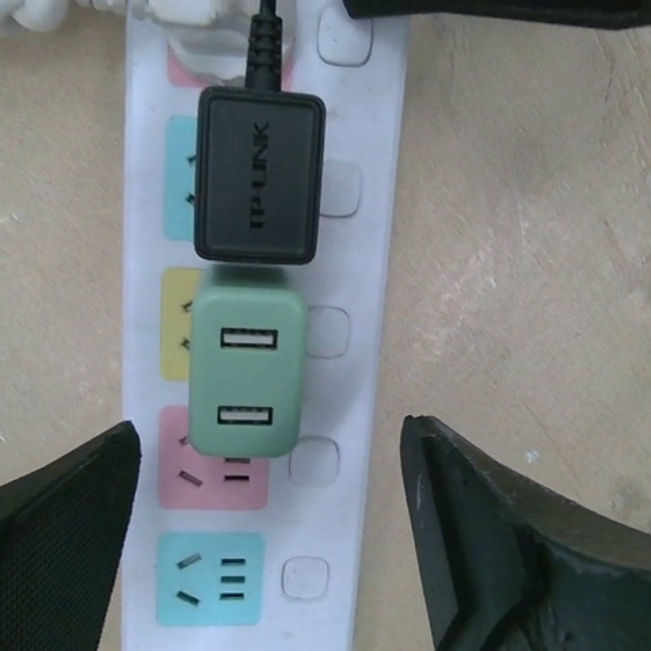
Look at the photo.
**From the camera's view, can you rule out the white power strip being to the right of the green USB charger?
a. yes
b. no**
b

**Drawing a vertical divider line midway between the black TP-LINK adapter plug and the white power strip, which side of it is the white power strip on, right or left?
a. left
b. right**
b

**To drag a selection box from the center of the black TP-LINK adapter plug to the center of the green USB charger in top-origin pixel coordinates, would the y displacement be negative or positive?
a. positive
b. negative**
a

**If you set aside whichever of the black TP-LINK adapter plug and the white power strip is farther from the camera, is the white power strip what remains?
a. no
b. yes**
a

